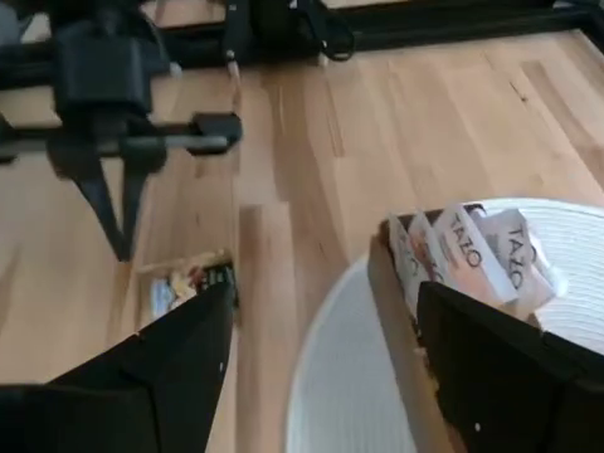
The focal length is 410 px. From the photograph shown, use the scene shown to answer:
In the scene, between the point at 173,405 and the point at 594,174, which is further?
the point at 594,174

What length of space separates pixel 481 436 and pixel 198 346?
2.24 inches

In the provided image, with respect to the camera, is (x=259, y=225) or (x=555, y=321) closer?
(x=555, y=321)

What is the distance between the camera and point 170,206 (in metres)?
0.37

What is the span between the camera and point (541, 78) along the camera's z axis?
1.444ft

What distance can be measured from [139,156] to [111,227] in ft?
0.17

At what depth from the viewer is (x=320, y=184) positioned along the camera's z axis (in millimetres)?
373

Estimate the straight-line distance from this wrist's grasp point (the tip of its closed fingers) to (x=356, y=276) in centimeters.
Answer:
20.7

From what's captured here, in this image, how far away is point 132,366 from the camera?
0.06 m

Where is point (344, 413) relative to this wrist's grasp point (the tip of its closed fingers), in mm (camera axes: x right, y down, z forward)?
(18, 99, 147)

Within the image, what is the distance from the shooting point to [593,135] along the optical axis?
1.268ft

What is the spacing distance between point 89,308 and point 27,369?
5.7cm

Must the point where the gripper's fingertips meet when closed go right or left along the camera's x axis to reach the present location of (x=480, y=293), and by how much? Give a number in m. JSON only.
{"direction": "right", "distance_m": 0.086}

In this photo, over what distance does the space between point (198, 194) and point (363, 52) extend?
0.27 meters

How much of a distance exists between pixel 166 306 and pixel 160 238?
6.8 cm

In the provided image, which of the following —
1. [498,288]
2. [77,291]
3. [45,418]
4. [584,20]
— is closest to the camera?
[45,418]

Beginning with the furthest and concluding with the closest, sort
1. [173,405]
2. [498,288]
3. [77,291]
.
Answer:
[77,291] > [498,288] > [173,405]

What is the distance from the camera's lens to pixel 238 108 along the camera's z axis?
44.7 centimetres

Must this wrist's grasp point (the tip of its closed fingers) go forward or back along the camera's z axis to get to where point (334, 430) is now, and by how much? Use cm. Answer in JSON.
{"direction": "forward", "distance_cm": 14.2}

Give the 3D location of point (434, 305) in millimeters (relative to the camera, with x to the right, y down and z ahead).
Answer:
(31, 18, 95)

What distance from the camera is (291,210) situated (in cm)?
35.7

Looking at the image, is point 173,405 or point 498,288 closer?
point 173,405

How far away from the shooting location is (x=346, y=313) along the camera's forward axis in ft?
0.97

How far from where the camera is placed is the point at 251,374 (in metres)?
0.28

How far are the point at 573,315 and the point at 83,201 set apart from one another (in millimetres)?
414

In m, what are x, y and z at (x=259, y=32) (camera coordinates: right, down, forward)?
(-0.049, -0.226, 0.472)

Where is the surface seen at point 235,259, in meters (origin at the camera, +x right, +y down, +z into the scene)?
(-0.054, 0.027, 0.331)
